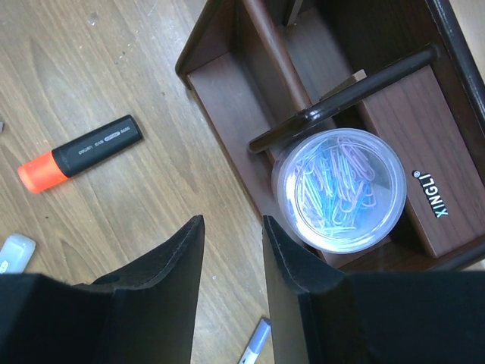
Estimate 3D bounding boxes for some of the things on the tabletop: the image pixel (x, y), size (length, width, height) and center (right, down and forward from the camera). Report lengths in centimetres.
1. black and orange highlighter: [57, 166]; [10.6, 2.7, 1.7]; [-13.8, -2.4, 25.9] cm

